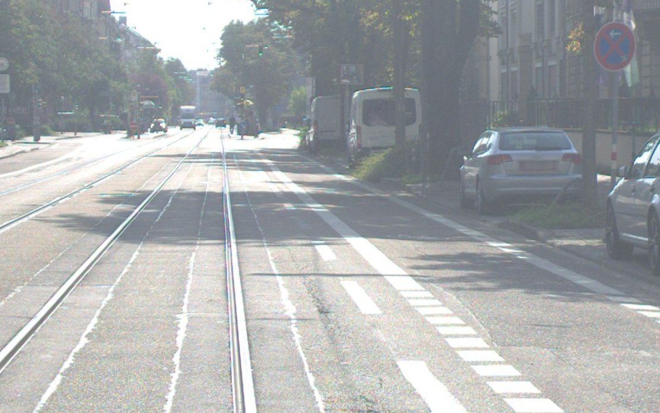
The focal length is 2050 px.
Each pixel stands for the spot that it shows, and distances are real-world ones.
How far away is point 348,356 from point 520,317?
2857 millimetres

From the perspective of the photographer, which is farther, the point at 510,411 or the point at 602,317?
the point at 602,317

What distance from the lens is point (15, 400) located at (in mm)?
10631

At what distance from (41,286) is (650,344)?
6.14m

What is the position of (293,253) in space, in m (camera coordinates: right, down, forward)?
(-0.38, 0.49, 21.75)

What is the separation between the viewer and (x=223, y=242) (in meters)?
23.6

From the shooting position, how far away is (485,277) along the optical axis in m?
18.7

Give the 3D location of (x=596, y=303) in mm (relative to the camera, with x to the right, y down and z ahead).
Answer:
(2125, 766, 16381)

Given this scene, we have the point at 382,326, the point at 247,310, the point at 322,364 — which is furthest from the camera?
the point at 247,310

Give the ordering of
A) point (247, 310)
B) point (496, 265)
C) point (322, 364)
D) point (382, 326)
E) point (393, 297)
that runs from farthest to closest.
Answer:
point (496, 265), point (393, 297), point (247, 310), point (382, 326), point (322, 364)

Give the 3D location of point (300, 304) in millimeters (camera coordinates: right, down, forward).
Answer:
(-227, 759, 16014)

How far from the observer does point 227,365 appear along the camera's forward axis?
480 inches

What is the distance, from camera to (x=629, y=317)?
1540 centimetres

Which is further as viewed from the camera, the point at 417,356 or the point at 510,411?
the point at 417,356

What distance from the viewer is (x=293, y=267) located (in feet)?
64.7

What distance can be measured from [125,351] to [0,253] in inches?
352

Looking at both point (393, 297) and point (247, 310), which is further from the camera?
point (393, 297)

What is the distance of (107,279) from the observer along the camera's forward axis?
1837cm

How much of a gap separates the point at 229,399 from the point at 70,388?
967 millimetres

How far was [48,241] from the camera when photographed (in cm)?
2349

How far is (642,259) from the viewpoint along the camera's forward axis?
70.5ft

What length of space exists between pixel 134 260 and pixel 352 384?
9.49m

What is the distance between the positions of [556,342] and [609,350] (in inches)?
22.4
